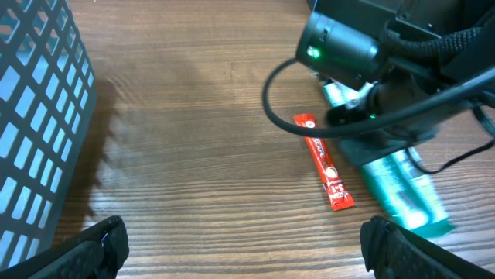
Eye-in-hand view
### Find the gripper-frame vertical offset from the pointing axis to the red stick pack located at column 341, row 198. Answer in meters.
down 0.151 m

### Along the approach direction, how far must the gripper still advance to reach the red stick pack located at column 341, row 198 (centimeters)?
20.3 cm

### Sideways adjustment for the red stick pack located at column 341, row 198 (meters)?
right 0.129 m

